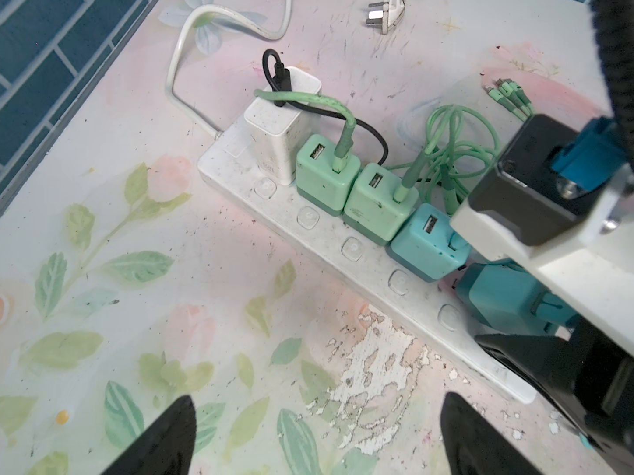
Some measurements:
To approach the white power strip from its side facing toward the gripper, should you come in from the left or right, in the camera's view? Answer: left
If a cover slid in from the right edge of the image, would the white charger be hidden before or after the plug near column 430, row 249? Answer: after
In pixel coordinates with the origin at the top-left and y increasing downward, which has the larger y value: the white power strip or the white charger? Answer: the white power strip
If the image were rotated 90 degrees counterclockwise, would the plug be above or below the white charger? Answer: above
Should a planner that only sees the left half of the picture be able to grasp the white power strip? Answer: no
